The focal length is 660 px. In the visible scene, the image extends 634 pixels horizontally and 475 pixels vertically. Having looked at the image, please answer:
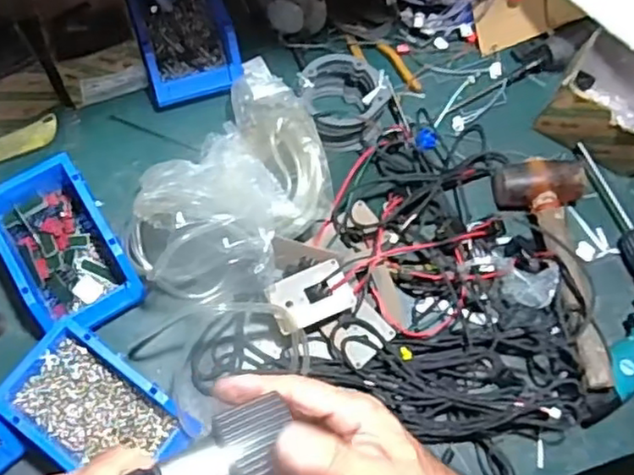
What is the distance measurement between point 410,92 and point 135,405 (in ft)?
1.722

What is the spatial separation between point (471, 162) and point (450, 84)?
0.120 metres

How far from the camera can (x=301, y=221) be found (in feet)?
2.431

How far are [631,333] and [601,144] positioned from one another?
22.9 centimetres

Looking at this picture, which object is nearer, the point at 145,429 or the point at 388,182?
the point at 145,429

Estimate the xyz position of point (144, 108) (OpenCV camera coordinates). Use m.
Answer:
(-0.224, -0.168, 0.844)

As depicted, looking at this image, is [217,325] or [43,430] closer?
[43,430]

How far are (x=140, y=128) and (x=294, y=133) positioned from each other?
0.221 meters

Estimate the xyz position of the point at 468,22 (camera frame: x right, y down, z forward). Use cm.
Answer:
(20.0, -28.6, 89.7)

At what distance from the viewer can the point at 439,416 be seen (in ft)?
2.441

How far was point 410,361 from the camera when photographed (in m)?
0.753

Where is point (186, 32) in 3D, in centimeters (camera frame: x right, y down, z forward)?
(-17.1, -26.9, 85.5)

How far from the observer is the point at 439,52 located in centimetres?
90.8

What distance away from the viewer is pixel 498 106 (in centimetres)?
88.7

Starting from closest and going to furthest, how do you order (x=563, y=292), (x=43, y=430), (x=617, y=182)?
(x=43, y=430)
(x=563, y=292)
(x=617, y=182)

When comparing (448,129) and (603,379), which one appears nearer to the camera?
(603,379)

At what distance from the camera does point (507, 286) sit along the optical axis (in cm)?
78.4

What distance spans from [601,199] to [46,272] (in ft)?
2.237

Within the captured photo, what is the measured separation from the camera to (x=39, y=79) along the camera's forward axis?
0.764 meters

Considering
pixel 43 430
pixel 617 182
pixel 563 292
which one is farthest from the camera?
pixel 617 182

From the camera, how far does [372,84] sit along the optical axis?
81.7 centimetres

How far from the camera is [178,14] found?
2.800 feet

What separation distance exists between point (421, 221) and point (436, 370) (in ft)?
0.586
